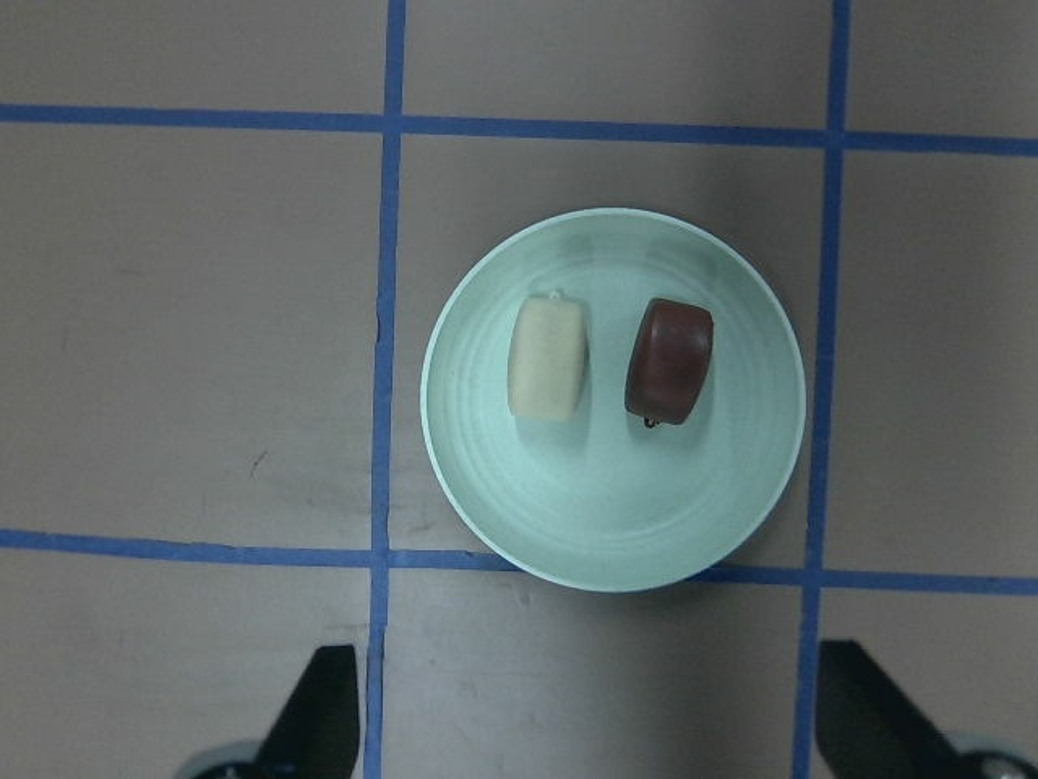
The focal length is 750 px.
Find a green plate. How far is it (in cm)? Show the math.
Pixel: (596, 502)
Endpoints: (420, 399), (805, 399)
Apparent size = 805 − 420 = 385 px
Real size ≈ 20.1 cm
Depth = focal length × real size ÷ apparent size = 750 × 20.1 ÷ 385 = 39.2 cm
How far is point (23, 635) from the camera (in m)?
0.43
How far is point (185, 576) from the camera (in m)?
0.43
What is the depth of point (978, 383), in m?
0.41
